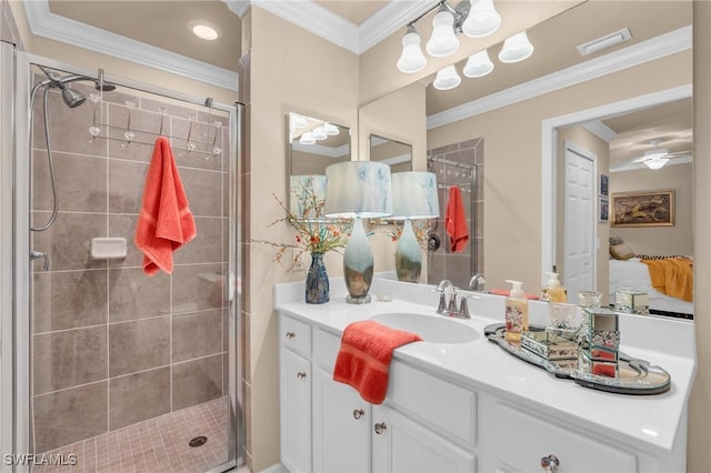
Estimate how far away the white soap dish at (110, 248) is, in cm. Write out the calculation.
Opposite edges: (90, 248), (127, 248)
True span ~ 21.9 cm
Apparent span = 127 - 90 = 37 px
Focal length ~ 330 px
Distance from the camera = focal length * true span / apparent span = 330 * 21.9 / 37 = 195.3 cm
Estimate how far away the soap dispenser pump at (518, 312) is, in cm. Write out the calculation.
Opposite edges: (517, 280), (516, 343)
True span ~ 21.7 cm
Apparent span = sqrt((517 - 516)**2 + (343 - 280)**2) = 63 px
Distance from the camera = focal length * true span / apparent span = 330 * 21.7 / 63 = 113.7 cm
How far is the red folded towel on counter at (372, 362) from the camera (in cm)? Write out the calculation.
Opposite edges: (406, 331), (363, 400)
True span ~ 28.2 cm
Apparent span = sqrt((406 - 363)**2 + (400 - 331)**2) = 81 px
Distance from the camera = focal length * true span / apparent span = 330 * 28.2 / 81 = 114.9 cm
